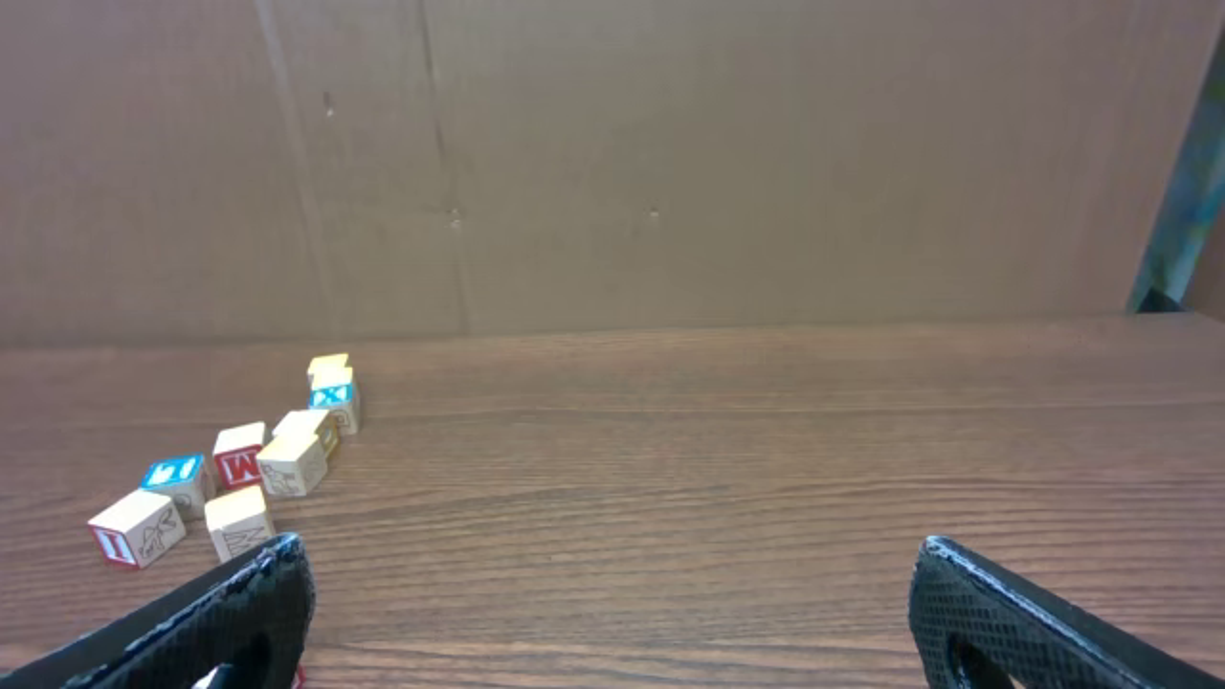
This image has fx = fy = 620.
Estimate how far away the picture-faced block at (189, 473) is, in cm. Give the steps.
Real size ≈ 2.9 cm
Endpoints: (173, 496), (202, 456)
Apparent size = sqrt((202 - 173)^2 + (496 - 456)^2) = 49 px
Distance = focal length * real size / apparent size = 620 * 2.9 / 49 = 36.7 cm
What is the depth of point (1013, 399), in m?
0.48
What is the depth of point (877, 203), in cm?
57.8
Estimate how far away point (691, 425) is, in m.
0.47
